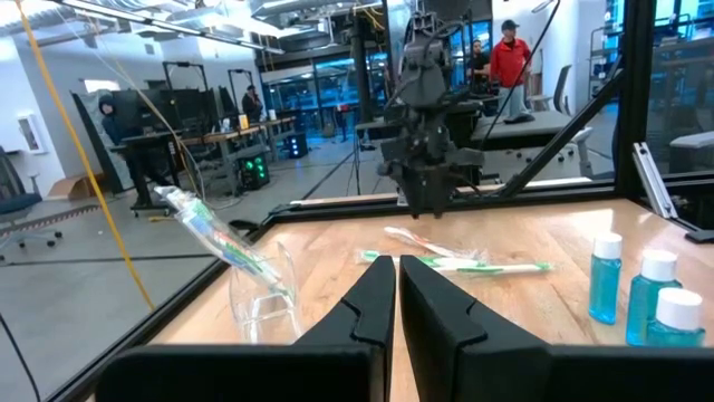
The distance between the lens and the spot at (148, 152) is 402.0 cm.
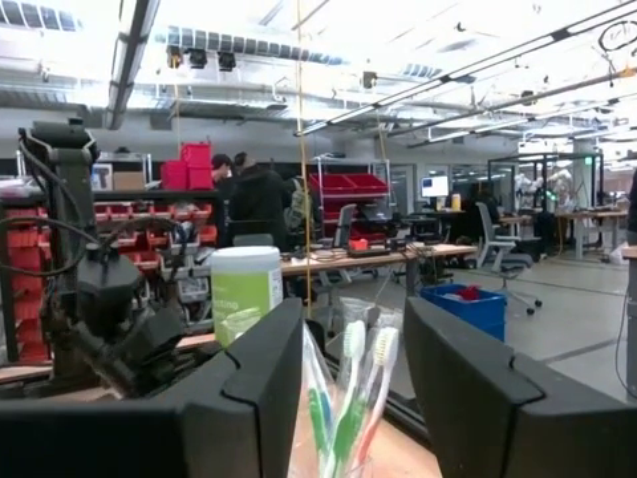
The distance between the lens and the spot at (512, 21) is 433.8 cm.
